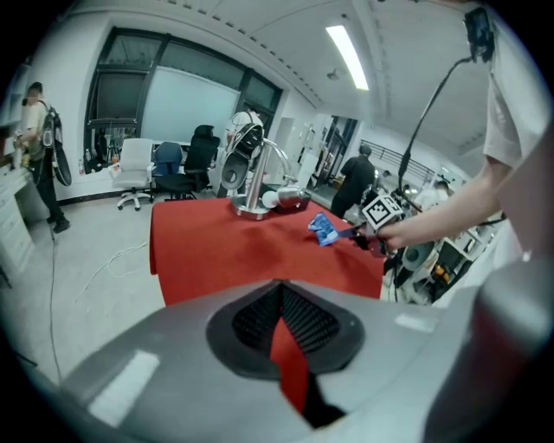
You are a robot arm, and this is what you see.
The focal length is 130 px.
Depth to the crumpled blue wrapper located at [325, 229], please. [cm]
roughly 43.6 centimetres
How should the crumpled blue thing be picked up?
Pinch it gently by a raised fold, since it looks light and easily squashed.
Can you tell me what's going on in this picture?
In a lab or office-like room, someone holds a handheld device with a black-and-white square marker on it next to a crumpled blue item on a red-covered table, while other people stand in the background.
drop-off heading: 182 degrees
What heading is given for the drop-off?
182 degrees
